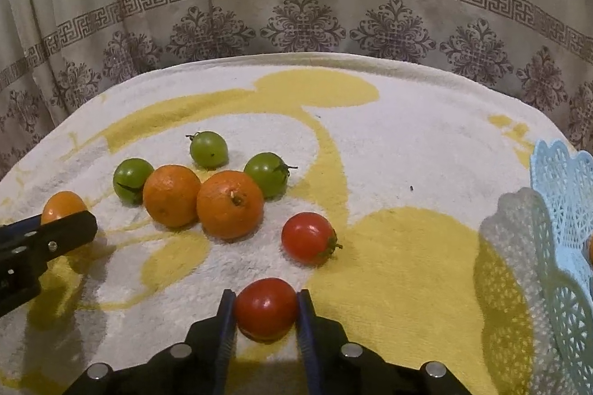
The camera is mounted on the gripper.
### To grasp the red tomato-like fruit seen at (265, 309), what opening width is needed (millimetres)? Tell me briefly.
The real-world width of the red tomato-like fruit seen at (265, 309) is close to 29 millimetres.

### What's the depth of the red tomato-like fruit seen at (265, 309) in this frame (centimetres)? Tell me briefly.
Along the camera's viewing axis, the red tomato-like fruit seen at (265, 309) is 10.9 centimetres out.

